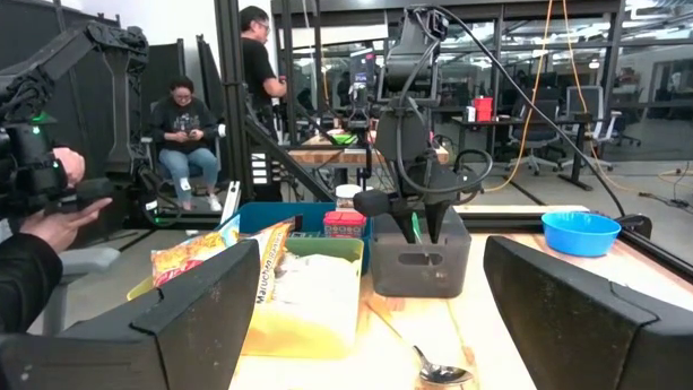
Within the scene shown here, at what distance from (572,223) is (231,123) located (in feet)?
2.226

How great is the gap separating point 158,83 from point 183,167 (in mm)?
968

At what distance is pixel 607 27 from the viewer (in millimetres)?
3998

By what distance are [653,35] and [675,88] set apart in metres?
0.642

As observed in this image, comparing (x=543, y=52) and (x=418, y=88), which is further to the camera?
(x=543, y=52)

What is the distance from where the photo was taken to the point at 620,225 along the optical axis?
2.215ft

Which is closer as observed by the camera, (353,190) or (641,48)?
(353,190)

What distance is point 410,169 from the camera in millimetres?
492

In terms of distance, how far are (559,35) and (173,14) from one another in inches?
163.12

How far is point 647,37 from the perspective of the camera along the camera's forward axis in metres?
4.007

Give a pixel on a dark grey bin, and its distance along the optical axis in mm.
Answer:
(422, 271), 494 mm

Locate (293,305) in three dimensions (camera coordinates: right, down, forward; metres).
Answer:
(-0.059, 0.122, 0.406)

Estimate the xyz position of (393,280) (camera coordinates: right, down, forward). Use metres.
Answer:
(0.065, 0.117, 0.503)

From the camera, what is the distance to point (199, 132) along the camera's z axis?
315.8 centimetres

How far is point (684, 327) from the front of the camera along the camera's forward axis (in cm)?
6.1

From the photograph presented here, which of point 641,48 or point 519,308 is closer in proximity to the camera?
point 519,308

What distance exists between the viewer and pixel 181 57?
350.5cm

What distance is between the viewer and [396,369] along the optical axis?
37.3 centimetres
